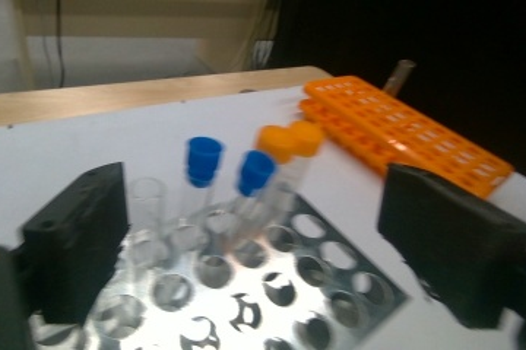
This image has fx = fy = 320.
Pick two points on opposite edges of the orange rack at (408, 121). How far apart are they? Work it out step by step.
Real size ≈ 23.4 cm
Edges: (305, 90), (489, 194)
Size in pixels = √((489 − 305)² + (194 − 90)²) = 211 px
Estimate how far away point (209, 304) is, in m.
0.141
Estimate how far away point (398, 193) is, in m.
0.088
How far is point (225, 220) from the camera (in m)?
0.181
